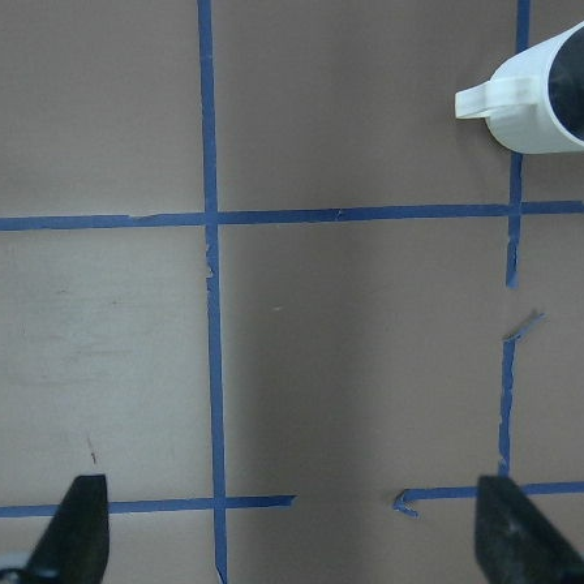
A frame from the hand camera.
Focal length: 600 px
- Work out how much the end effector should move sideways and vertically to point at the cup seen at (576, 86). In centimeters, please.
- right: 24.2 centimeters; up: 16.7 centimeters
